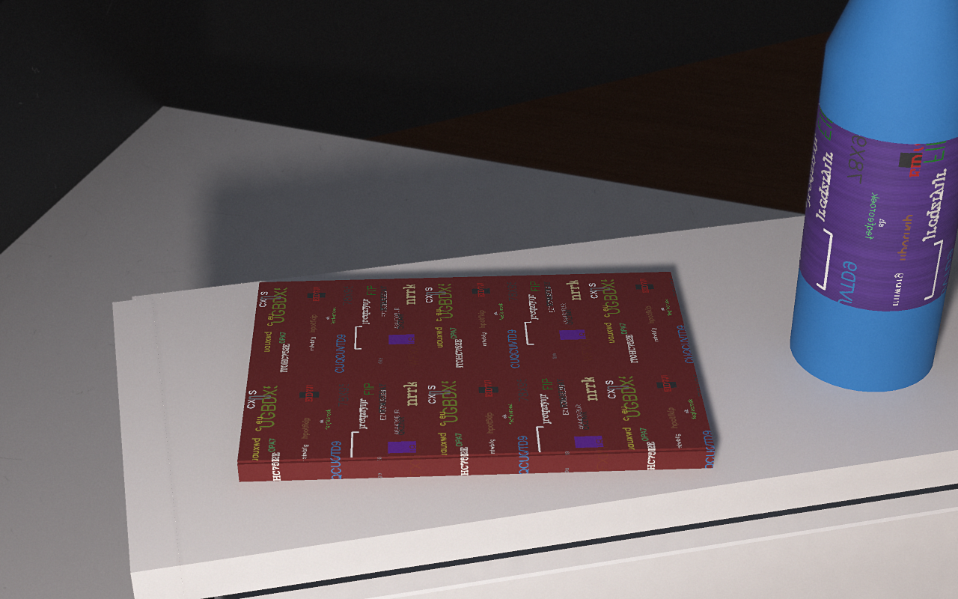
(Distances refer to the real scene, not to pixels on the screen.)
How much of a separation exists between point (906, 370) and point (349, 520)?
0.776 feet

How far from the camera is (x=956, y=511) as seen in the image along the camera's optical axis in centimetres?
65.8

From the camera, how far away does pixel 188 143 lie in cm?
147.2

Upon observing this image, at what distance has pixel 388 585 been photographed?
622mm

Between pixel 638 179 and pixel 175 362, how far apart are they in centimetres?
206.8

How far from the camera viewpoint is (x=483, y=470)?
643 millimetres

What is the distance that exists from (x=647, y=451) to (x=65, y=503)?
547mm

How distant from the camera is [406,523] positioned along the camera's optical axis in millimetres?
622

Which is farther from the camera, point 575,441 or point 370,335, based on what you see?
point 370,335

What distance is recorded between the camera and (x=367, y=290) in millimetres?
734

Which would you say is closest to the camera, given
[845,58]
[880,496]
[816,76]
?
[845,58]

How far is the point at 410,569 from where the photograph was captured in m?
0.80

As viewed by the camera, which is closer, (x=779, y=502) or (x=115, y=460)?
(x=779, y=502)

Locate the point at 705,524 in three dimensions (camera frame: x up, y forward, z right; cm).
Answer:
(-11.0, 82.0, 11.1)

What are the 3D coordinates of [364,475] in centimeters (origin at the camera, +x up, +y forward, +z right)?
(-6.7, 64.2, -4.4)

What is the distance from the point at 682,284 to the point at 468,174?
68.6cm

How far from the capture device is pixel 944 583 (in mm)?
679
